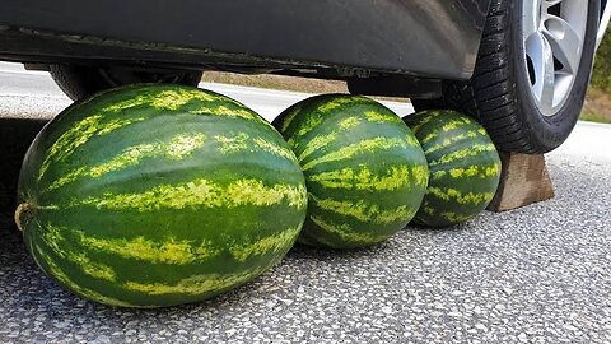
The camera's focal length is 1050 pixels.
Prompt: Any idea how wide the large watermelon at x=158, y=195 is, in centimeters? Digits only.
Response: 27.9

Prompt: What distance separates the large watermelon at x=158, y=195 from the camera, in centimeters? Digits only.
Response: 131.5

